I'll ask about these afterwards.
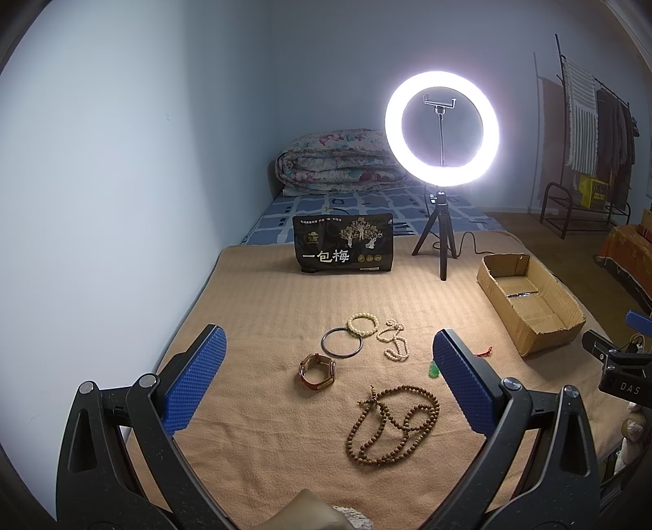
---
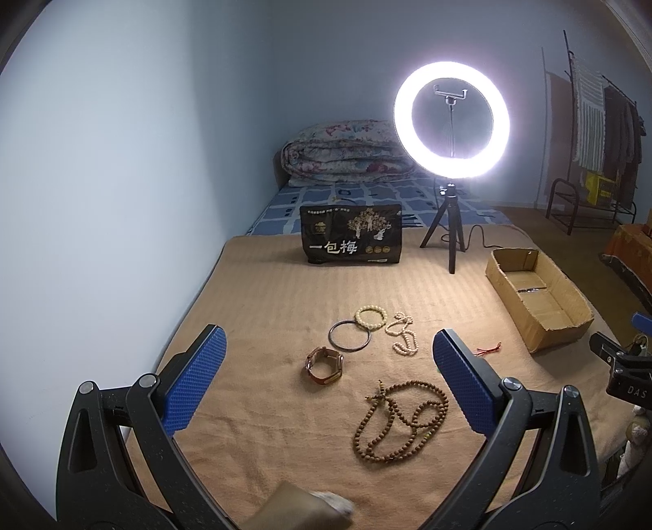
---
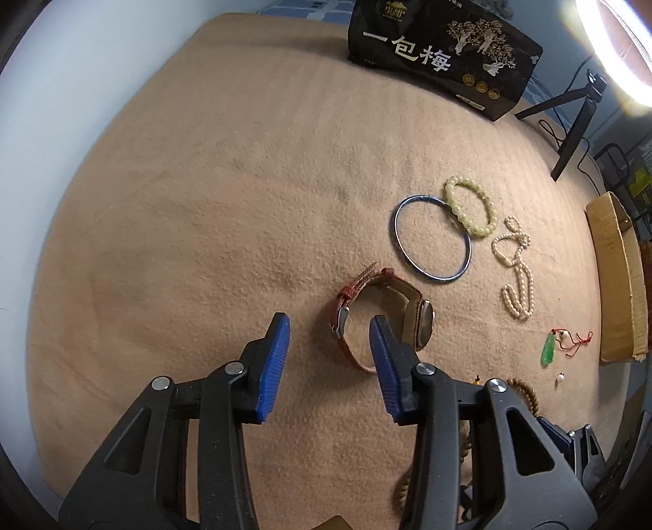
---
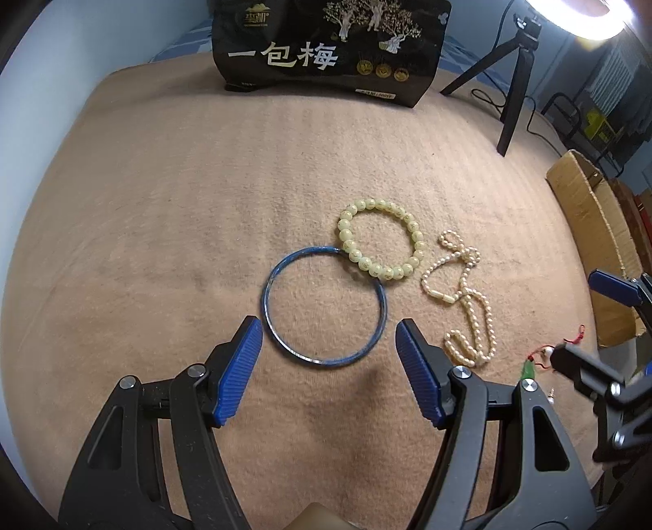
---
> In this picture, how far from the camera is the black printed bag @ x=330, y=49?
0.187m
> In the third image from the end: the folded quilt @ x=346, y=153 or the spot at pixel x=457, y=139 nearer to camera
the spot at pixel x=457, y=139
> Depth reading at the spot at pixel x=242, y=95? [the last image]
0.216m
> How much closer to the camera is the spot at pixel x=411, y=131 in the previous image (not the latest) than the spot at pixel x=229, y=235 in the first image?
0.577m
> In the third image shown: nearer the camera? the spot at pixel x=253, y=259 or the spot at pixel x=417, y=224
the spot at pixel x=253, y=259
